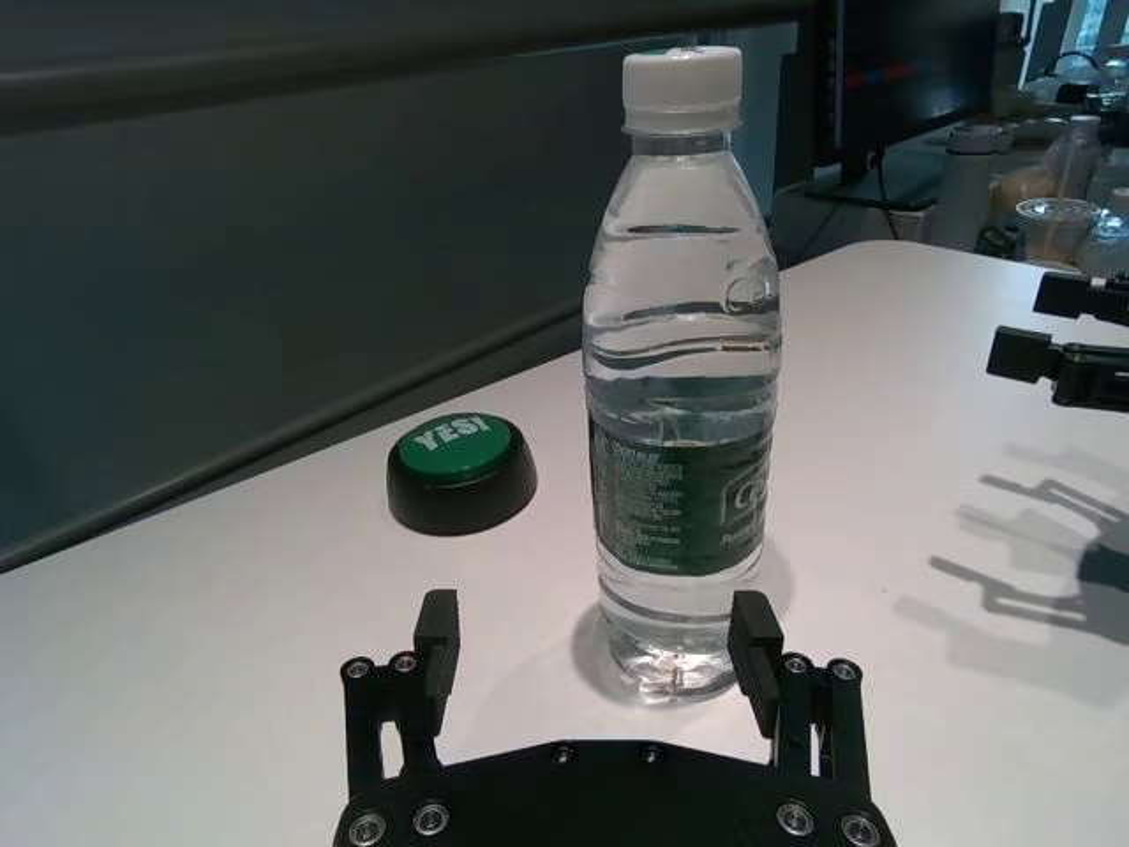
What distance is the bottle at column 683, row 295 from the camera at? It's roughly 19.5 cm from the lens.
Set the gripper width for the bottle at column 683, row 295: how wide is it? Around 5.8 cm, I'd say.
